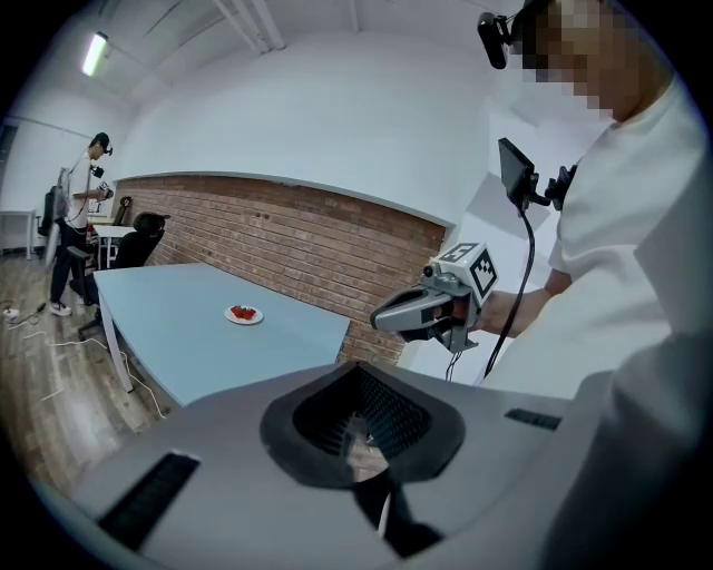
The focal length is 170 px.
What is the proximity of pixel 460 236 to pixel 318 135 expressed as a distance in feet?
3.000

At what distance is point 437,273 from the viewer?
0.238 meters

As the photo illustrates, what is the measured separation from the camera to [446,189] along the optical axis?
72.6 cm

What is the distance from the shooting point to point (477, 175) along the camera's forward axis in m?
0.672

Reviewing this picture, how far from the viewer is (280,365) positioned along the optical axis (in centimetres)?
44.4

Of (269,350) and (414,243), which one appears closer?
(269,350)

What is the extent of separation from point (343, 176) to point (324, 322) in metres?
0.744

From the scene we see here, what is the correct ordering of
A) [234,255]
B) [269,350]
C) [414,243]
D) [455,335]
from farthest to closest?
[234,255] → [414,243] → [269,350] → [455,335]

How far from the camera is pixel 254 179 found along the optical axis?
3.032 ft

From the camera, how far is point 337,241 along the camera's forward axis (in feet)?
3.084

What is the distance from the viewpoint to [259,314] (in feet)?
2.148

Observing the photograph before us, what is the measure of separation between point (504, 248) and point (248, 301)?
1.310 meters

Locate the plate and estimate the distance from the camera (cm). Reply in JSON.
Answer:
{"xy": [257, 318], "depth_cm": 61.9}

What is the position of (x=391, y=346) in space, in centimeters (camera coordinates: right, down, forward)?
(21.3, 39.8, 99.4)

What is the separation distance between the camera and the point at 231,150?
2.537ft

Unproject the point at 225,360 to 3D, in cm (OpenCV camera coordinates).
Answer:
(-36.5, 21.6, 37.3)

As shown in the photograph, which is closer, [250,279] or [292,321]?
[292,321]

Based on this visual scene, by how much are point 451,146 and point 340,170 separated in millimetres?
614
